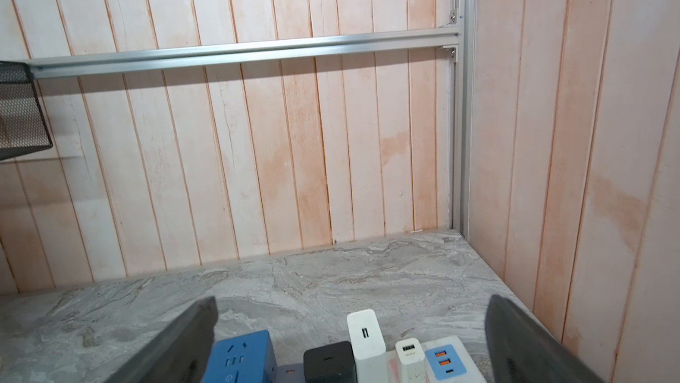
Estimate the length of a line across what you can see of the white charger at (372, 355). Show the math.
Real span ≈ 2.9 cm
Endpoints: (354, 359), (385, 354)
Apparent span = √((385 − 354)² + (359 − 354)²) = 31 px
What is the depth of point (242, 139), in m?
0.558
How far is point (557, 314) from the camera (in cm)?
41.7
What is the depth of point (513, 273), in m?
0.503
